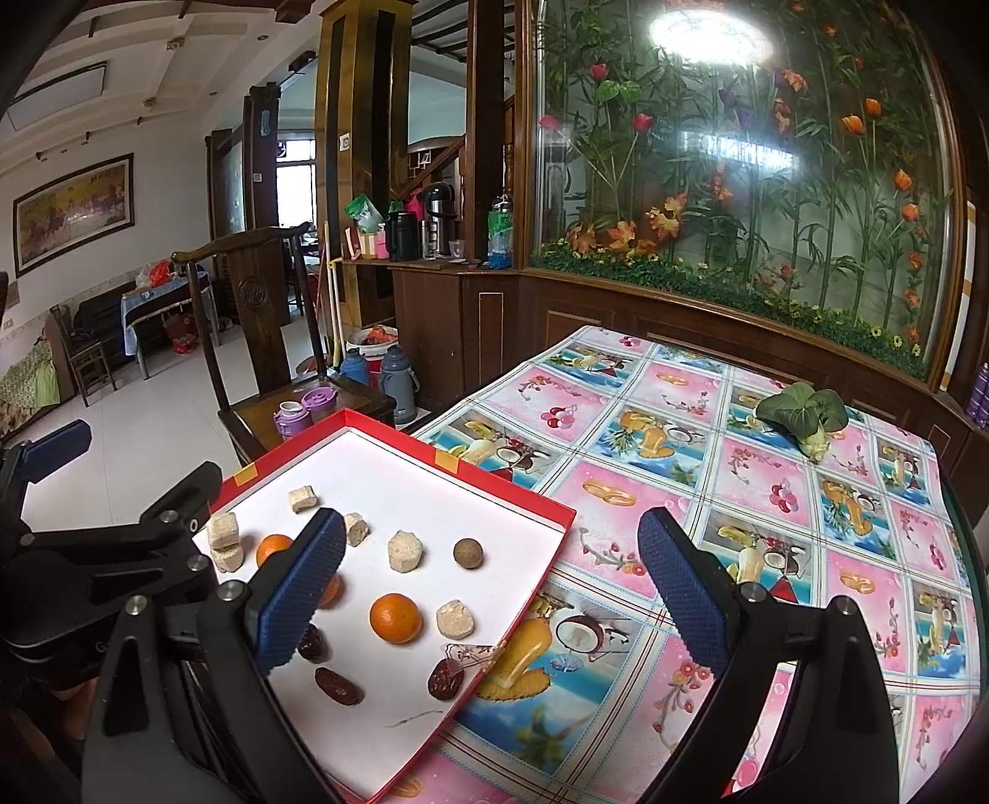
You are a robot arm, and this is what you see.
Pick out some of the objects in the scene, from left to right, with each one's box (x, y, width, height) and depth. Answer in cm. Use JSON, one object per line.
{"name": "wooden chair", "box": [172, 223, 223, 242], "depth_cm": 92.8}
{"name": "red and white tray", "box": [214, 410, 361, 392], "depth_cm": 28.9}
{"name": "orange fruit", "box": [255, 534, 38, 34], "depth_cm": 21.8}
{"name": "purple jar", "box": [274, 401, 39, 38], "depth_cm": 58.2}
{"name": "beige candy cube", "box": [289, 485, 29, 28], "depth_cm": 28.3}
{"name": "dried red date", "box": [297, 623, 31, 41], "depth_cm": 18.4}
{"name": "purple jar", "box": [302, 387, 35, 35], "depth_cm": 61.7}
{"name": "dried red date", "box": [315, 667, 49, 39], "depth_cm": 16.3}
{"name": "beige candy cube", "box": [344, 513, 26, 34], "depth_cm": 26.9}
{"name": "orange fruit", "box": [370, 593, 52, 51], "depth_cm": 19.9}
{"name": "blue-gray thermos", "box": [380, 344, 39, 82], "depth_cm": 172.0}
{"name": "beige candy cube", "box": [388, 531, 35, 42], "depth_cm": 25.3}
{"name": "brown round nut", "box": [427, 658, 38, 43], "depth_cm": 17.7}
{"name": "brown round nut", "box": [453, 538, 31, 32], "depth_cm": 25.7}

